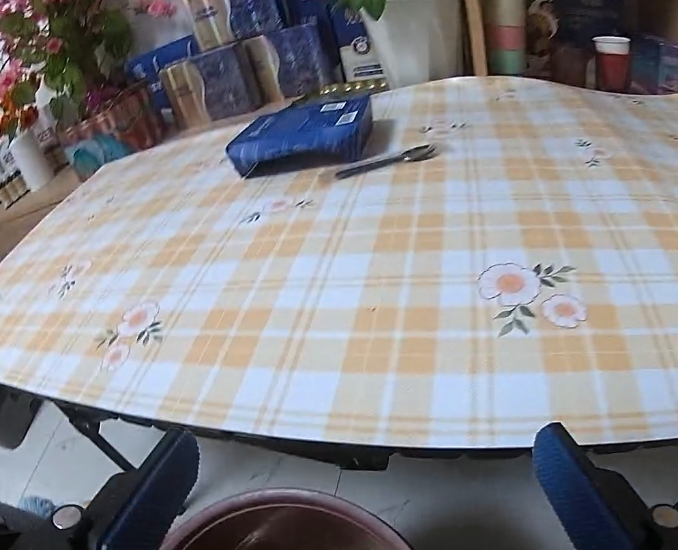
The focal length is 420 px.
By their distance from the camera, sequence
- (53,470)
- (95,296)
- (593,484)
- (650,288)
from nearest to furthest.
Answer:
1. (593,484)
2. (650,288)
3. (95,296)
4. (53,470)

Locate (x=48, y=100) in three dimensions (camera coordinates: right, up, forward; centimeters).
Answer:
(-92.5, 57.5, 101.7)

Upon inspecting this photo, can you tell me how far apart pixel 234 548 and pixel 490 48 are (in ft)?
2.484

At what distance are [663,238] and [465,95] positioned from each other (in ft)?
1.326

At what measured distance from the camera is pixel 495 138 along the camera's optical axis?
0.417m

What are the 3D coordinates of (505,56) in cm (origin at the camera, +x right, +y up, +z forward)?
(25.8, 35.9, 57.2)

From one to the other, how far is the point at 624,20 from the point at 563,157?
2.131 feet

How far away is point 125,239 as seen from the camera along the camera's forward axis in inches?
16.80

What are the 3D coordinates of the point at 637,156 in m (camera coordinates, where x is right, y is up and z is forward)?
(0.299, 0.130, 0.338)

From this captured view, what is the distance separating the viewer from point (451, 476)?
2.016 feet

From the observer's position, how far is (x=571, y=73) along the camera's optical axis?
1.908 ft

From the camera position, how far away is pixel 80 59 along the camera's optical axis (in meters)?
0.900

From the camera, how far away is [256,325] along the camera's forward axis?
10.30 inches

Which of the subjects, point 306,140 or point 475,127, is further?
point 475,127

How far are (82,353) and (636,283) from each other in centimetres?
39.7

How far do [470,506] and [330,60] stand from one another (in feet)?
2.985

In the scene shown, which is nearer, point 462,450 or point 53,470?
point 462,450

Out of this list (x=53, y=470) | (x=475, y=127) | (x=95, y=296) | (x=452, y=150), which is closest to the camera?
(x=95, y=296)

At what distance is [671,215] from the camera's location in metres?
0.257

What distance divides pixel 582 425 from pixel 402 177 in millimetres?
275

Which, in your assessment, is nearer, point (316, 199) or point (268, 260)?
point (268, 260)

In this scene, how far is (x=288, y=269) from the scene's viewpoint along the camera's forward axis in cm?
30.1

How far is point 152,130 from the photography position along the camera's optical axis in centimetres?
91.2
